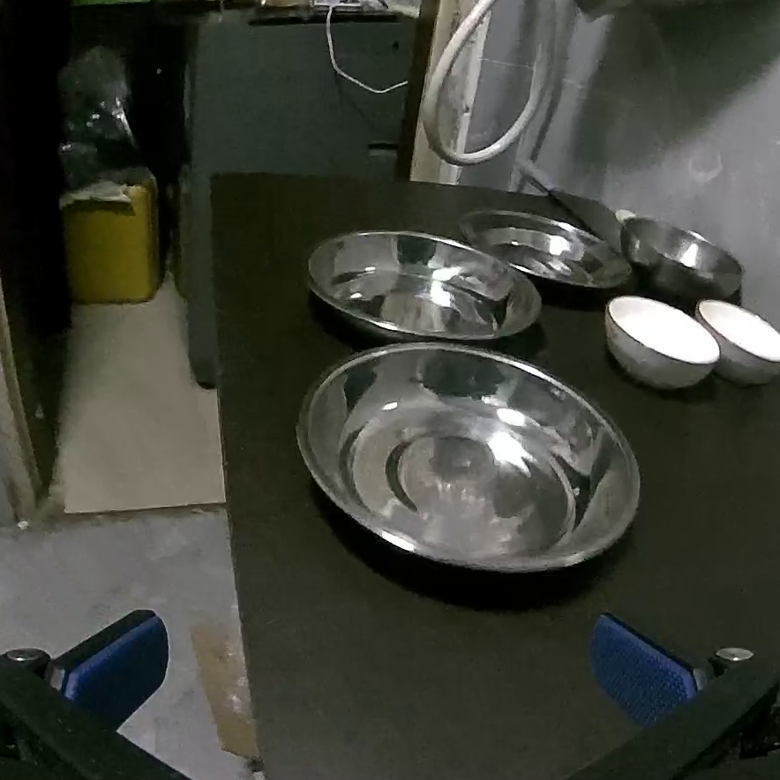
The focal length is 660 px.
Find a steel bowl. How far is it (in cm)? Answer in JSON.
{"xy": [462, 456], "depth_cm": 34.3}
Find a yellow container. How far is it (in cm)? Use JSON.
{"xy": [109, 237], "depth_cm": 168.5}
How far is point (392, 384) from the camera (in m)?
0.362
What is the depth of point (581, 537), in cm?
28.8
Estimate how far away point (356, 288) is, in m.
0.463
